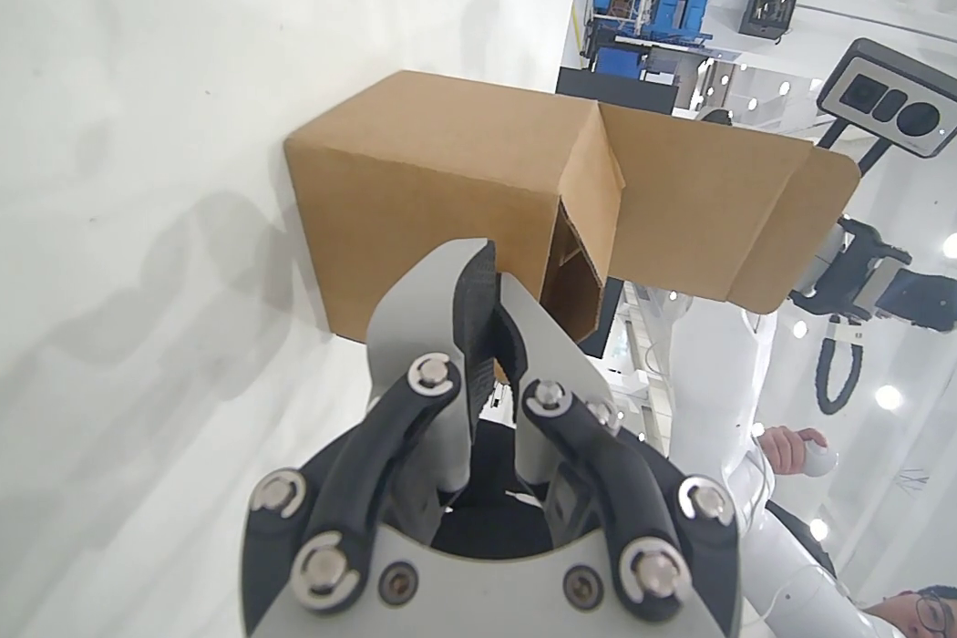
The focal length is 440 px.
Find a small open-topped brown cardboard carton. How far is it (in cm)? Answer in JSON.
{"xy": [579, 190], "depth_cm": 13.8}
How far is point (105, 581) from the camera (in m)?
0.10
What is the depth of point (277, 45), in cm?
12.1
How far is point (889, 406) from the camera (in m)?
4.44
